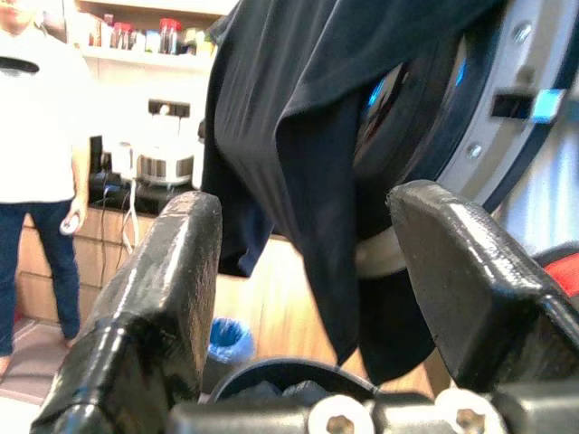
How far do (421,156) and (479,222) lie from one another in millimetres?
239

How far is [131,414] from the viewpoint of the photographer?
0.207ft

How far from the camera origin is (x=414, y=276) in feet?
0.302

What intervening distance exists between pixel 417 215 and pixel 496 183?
0.715 feet

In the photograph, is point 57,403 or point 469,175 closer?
point 57,403

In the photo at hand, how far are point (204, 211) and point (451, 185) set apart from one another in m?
0.249

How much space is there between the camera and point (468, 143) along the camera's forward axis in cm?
27.0

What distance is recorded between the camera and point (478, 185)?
0.271 metres

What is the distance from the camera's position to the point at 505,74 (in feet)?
0.808

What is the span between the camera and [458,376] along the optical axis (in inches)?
2.87

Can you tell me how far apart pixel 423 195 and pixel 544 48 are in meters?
0.221

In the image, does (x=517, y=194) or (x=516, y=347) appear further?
(x=517, y=194)

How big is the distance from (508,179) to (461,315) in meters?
0.235

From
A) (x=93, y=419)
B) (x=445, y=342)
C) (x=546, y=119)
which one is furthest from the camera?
(x=546, y=119)

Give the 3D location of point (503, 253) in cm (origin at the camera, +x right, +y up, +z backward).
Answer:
(3.7, -0.7, -6.4)

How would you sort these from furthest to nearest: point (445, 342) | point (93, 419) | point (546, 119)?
point (546, 119)
point (445, 342)
point (93, 419)

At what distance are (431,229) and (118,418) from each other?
0.067 metres

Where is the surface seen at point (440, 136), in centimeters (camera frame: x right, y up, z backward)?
(11.6, 5.9, -28.3)

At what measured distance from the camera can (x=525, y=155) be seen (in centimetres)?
25.6

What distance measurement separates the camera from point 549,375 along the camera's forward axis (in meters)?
0.062

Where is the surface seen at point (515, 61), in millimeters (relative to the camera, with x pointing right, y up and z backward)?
(149, 100, -241)

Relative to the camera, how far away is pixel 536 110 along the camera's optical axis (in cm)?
24.1

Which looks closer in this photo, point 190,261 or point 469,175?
point 190,261
